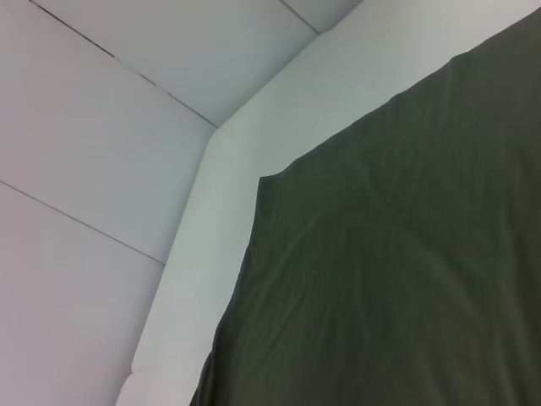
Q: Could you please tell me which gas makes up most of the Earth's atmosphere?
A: Nitrogen.
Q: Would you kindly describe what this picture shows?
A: A dark green piece of fabric lies on a plain white surface, beside a pale grey panelled area with thin dark seams, all seen at a tilted angle.
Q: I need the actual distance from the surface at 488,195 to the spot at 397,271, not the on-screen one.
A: ~4.0 in.
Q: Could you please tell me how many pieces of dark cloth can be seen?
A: There is one piece of dark cloth.
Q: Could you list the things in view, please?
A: I can see a dark green cloth, a white surface and pale grey panels.
